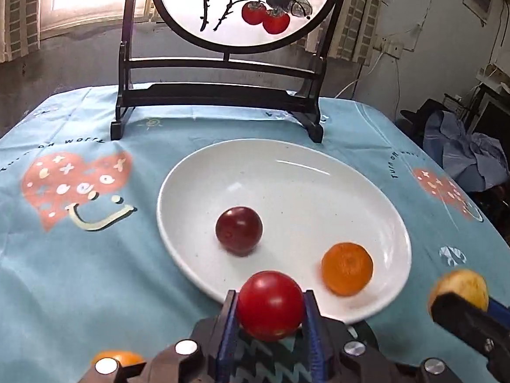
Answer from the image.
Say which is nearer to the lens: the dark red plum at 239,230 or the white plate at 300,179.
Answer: dark red plum
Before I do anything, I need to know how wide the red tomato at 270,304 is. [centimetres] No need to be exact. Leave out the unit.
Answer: 3
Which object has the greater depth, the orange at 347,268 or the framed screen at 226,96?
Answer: framed screen
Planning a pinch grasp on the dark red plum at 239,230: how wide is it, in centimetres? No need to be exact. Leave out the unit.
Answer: 4
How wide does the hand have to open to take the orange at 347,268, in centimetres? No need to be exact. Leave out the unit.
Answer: 5
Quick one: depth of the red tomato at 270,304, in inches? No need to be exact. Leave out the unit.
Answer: 4
